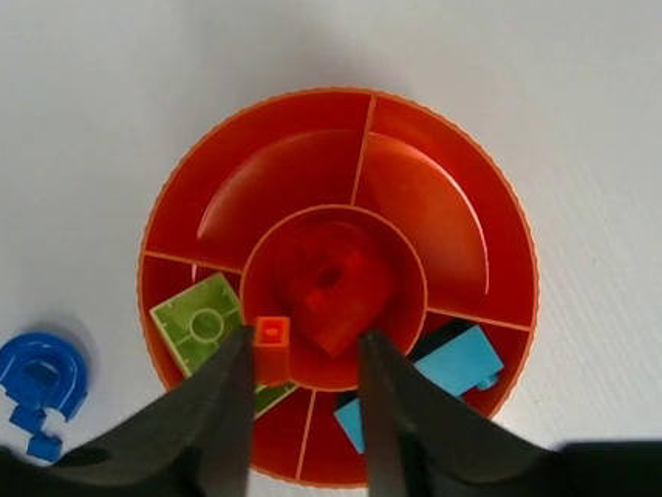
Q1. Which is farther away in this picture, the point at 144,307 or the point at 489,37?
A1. The point at 489,37

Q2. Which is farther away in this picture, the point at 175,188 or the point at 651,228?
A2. The point at 651,228

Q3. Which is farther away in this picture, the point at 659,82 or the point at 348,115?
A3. The point at 659,82

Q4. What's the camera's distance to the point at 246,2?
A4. 31.5 cm

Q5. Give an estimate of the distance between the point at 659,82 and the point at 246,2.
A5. 21.5 cm

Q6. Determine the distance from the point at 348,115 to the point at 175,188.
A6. 7.3 cm

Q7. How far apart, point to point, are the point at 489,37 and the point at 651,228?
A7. 12.8 cm

